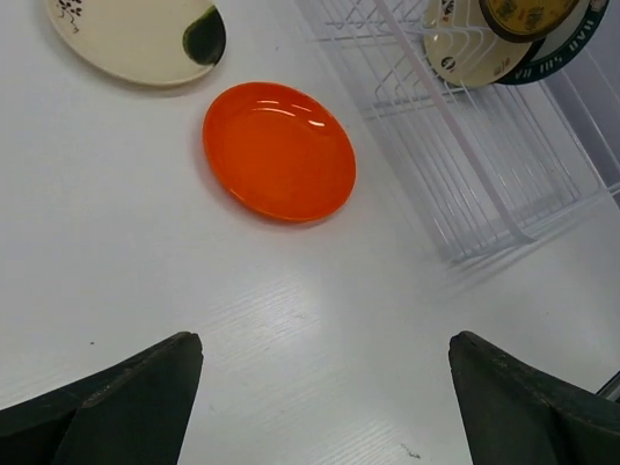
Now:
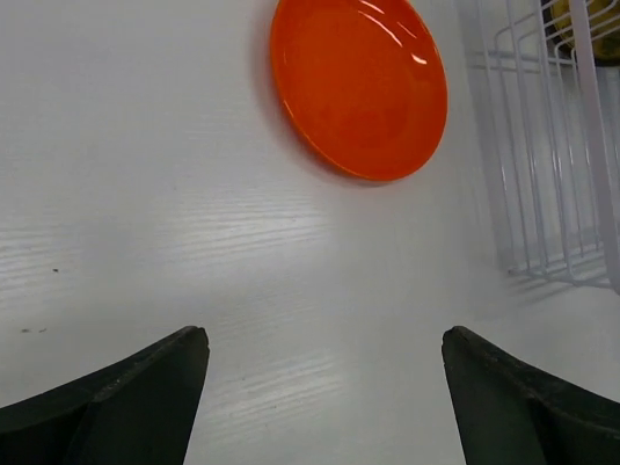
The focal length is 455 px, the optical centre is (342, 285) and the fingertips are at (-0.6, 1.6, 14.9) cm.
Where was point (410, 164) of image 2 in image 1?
[337, 199]
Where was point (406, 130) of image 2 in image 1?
[325, 176]
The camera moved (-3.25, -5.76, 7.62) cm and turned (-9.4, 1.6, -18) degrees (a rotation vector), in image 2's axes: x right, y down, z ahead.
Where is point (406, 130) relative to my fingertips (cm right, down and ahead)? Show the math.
Match in image 1: (325, 176)
Lens distortion: small
With the camera's turn undone = (325, 176) rotated by (9.4, -1.6, 18) degrees = (360, 92)
Parallax in x = 360 - 406 = -46 px
Pixels from centre = 360 - 342 = 18 px
Depth = (focal length * move right - pixels from centre * move ahead) / parallax = (455 * (-3.25) - 18 * 7.62) / (-46) = (-1478.75 - 137.16) / (-46) = -1615.91 / (-46) = 35.1 cm
Right of the camera = (x - centre x) * depth / focal length = (406 - 342) * 35.1 / 455 = 4.9 cm
Down from the camera = (y - centre y) * depth / focal length = (130 - 285) * 35.1 / 455 = -12.0 cm
From the fingertips = (right, down, depth) - fingertips = (4.9, -12.0, 35.1) - (-0.6, 1.6, 14.9) = (5.5, -13.6, 20.2) cm
If I closed now, would that point be between the fingertips? no
